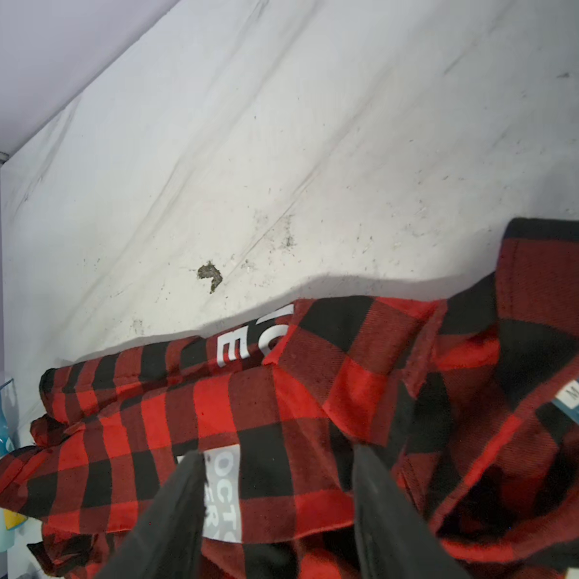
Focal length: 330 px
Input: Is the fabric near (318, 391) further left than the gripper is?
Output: nope
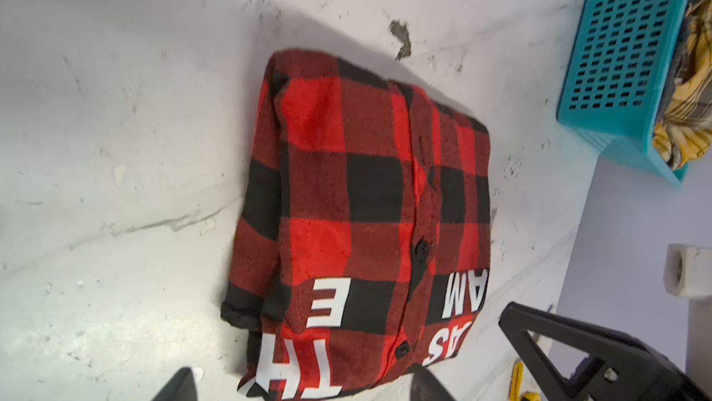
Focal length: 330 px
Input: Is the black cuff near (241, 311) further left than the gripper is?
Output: yep
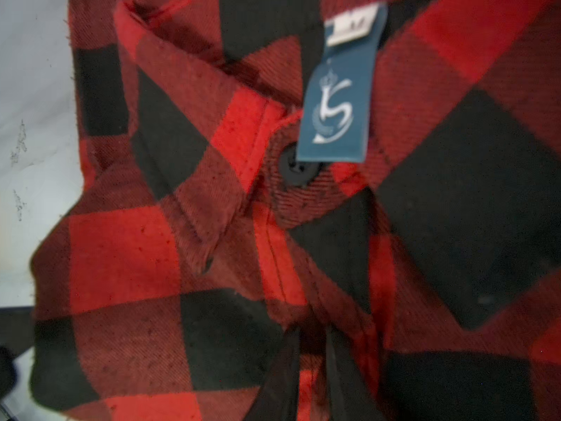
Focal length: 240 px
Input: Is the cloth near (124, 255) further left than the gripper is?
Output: yep
